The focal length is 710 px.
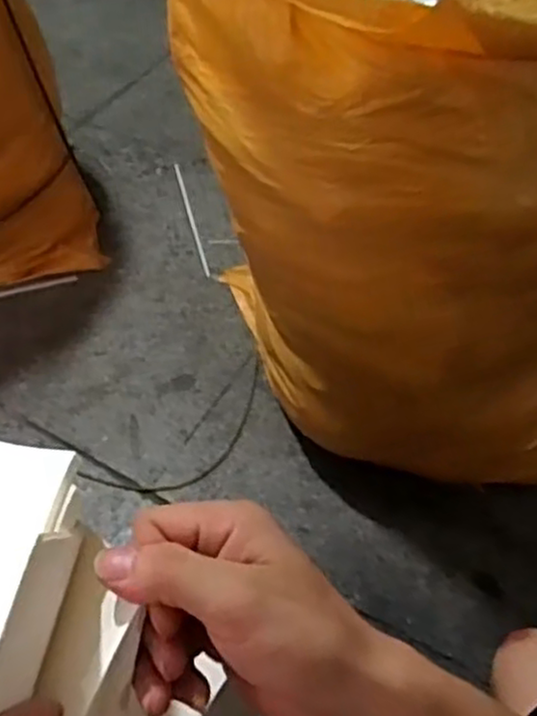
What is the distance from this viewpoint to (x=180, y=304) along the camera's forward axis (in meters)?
1.90

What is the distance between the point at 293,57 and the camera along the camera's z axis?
0.91 meters

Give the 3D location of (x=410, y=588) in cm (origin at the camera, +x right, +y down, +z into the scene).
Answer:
(27.4, 43.9, 142.8)

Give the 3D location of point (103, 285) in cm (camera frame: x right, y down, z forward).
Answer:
(-44.6, -19.8, 193.9)

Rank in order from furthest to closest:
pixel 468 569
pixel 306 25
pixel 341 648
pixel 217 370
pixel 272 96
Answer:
pixel 217 370, pixel 468 569, pixel 272 96, pixel 306 25, pixel 341 648

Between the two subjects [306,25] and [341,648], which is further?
[306,25]

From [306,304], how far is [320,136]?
14.18 inches

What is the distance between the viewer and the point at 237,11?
0.94m

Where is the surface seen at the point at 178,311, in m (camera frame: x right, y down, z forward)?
(-0.235, -0.124, 1.882)

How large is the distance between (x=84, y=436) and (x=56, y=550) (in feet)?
4.64

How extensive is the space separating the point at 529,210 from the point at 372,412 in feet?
1.72

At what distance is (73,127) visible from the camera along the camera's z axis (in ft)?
7.74

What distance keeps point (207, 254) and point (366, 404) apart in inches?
31.13

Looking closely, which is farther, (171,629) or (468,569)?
(468,569)

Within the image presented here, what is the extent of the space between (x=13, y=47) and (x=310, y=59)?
102.0cm

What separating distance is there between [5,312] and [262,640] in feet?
5.84

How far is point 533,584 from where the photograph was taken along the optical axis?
54.60 inches

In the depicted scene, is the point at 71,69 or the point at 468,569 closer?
the point at 468,569

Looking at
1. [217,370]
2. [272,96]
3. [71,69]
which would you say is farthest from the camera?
[71,69]

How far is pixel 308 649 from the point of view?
295mm

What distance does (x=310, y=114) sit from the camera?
37.68 inches

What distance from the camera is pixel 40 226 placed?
1910 mm

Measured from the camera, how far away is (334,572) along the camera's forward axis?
4.934ft
